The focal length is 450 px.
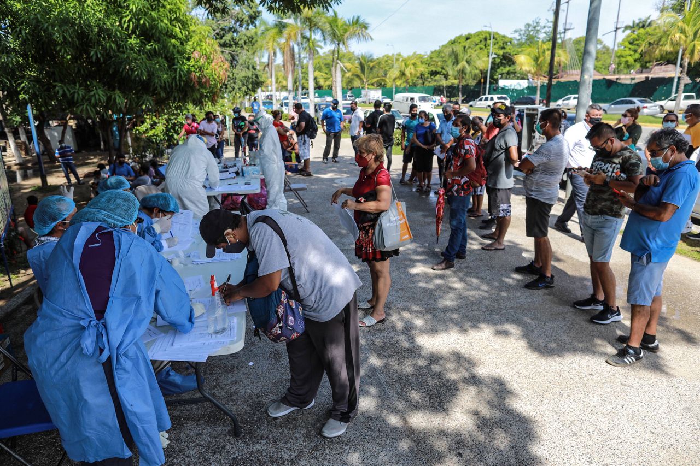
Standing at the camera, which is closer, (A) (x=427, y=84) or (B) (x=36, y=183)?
(B) (x=36, y=183)

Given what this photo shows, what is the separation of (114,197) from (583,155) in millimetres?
6342

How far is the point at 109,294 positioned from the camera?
1995mm

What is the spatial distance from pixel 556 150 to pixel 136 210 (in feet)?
13.1

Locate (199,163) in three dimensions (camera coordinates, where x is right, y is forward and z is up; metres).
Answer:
(-1.75, 5.18, 0.81)

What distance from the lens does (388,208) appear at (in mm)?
3658

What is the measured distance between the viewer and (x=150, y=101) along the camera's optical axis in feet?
22.2

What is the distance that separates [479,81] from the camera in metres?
48.9

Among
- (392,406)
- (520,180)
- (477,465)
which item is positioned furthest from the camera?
(520,180)

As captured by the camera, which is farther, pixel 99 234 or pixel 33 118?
pixel 33 118

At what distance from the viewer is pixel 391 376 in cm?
342

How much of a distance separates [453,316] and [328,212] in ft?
13.0

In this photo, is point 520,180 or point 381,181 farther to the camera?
point 520,180

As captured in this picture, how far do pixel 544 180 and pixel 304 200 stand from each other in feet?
16.6

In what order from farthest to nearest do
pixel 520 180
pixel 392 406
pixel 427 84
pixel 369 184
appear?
pixel 427 84, pixel 520 180, pixel 369 184, pixel 392 406

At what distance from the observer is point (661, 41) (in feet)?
88.8

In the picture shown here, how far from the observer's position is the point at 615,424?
2893 millimetres

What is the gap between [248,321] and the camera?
4203 mm

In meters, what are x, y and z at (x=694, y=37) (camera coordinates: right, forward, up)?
(18.79, 24.30, 10.67)

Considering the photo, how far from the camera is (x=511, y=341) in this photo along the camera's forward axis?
3869mm

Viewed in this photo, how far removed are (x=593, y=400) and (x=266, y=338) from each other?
102 inches

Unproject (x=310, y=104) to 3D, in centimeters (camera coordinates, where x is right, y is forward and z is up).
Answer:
(-238, 2672, 770)

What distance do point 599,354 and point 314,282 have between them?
2.63m
